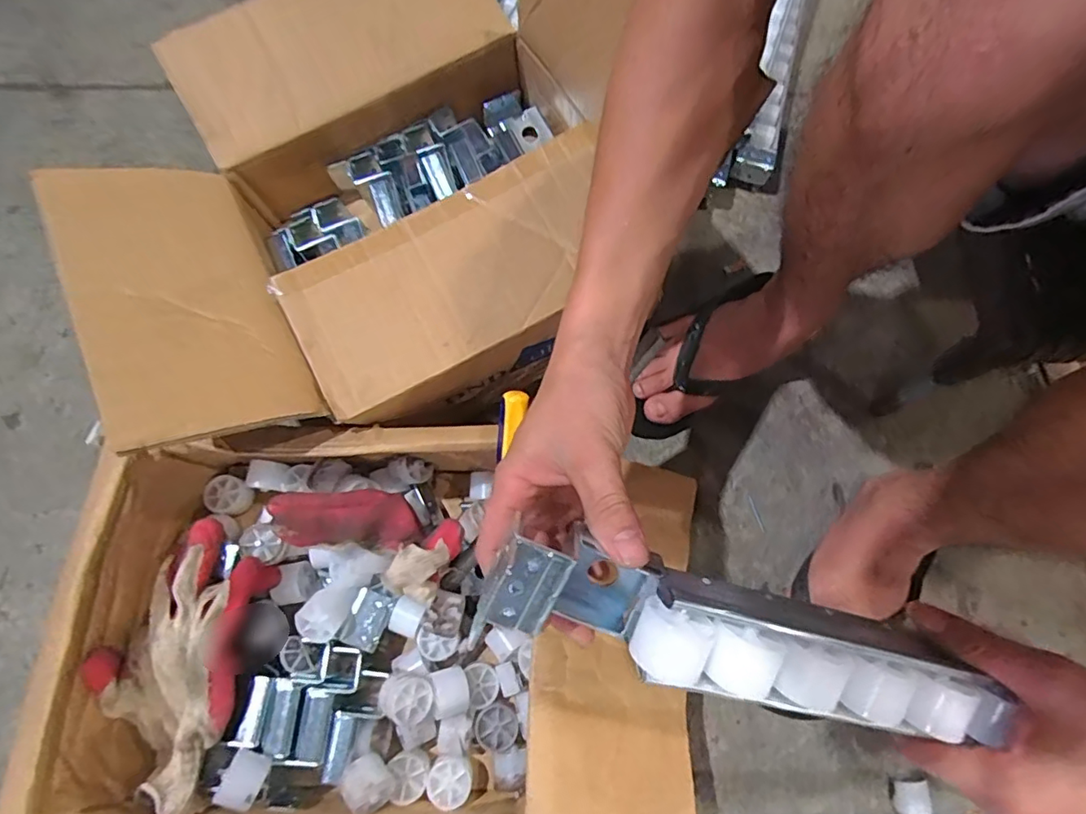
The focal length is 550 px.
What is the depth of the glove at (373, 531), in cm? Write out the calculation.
Edge pixels: (280, 494), (448, 564)
Physical span ≈ 14.3 cm
Span in the image = √((448 − 280)² + (564 − 494)²) = 182 px
Distance from the camera = focal length × physical span ÷ span in the image = 550 × 14.3 ÷ 182 = 43.2 cm
